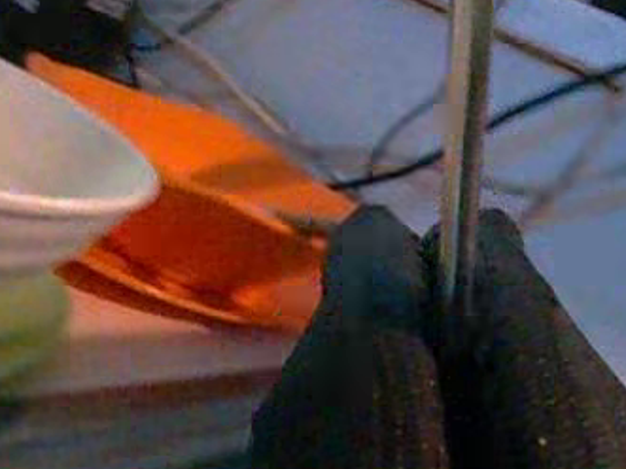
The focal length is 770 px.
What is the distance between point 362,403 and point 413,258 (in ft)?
0.074

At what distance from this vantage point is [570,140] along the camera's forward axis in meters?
0.473

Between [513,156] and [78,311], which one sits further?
[513,156]

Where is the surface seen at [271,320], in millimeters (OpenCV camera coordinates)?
(-19, 40, 366)

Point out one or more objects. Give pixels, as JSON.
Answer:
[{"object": "orange dish", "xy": [193, 224]}]

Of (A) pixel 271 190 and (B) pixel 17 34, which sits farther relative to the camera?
(B) pixel 17 34

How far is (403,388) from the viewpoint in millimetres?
62

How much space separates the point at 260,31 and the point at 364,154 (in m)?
0.153

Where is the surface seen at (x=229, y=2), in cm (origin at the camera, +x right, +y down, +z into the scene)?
(-7.1, -19.8, 64.4)

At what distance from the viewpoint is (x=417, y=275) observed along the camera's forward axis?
0.252 feet

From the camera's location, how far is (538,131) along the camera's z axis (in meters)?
0.484

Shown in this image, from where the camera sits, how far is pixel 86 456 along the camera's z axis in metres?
0.231

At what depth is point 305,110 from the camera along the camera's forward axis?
1.928 ft

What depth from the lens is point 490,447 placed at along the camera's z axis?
0.208 feet

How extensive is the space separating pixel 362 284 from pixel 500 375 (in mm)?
16

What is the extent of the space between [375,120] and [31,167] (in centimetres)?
32.1

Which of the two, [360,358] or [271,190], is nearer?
[360,358]

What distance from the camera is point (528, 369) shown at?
6.5 centimetres
